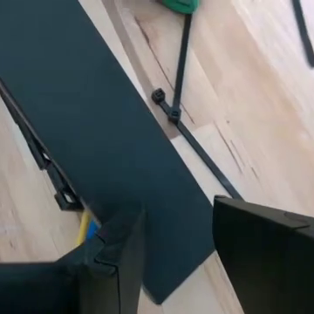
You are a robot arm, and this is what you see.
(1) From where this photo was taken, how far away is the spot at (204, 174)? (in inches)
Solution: ~7.1in
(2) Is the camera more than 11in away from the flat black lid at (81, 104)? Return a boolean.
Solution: false
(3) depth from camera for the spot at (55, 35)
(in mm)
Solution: ~118mm
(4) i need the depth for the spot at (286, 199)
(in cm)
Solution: ~17.8cm
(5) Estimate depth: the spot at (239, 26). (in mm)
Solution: ~207mm
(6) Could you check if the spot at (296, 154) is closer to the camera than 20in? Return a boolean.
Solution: true
